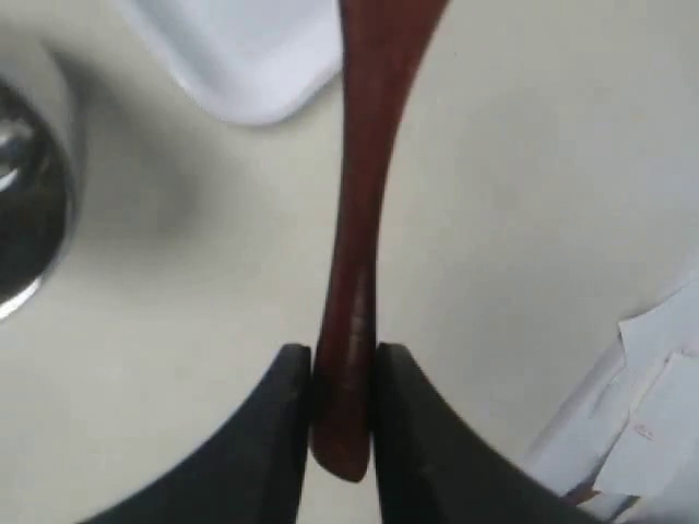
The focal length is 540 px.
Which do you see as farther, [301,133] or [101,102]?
[301,133]

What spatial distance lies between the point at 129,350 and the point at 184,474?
0.190 metres

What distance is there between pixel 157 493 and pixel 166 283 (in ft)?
0.594

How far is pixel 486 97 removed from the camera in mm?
268

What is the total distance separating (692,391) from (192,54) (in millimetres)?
517

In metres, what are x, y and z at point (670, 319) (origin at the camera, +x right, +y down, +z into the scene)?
(0.256, 0.063, 0.432)

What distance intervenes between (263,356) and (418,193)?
0.379ft

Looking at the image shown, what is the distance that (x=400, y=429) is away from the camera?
83 mm

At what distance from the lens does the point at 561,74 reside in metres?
0.283

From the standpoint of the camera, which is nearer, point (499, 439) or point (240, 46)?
point (240, 46)

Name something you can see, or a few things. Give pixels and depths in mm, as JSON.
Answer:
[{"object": "white rectangular tray", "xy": [240, 54], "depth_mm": 206}]

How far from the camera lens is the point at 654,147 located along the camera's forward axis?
1.122 ft

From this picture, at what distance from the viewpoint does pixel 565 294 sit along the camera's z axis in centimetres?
36.7

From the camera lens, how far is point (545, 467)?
44.9cm

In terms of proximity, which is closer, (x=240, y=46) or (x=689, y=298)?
(x=240, y=46)

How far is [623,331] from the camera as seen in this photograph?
16.23 inches

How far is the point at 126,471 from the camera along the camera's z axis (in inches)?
10.60

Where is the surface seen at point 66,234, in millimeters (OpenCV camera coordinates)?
(-69, -1, 134)
